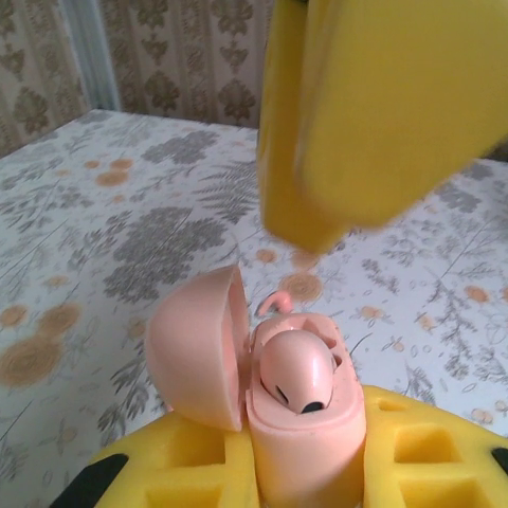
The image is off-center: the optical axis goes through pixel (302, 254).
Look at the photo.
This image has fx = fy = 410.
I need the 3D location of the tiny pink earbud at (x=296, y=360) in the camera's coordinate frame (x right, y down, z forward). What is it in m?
(-0.001, 0.017, 0.068)
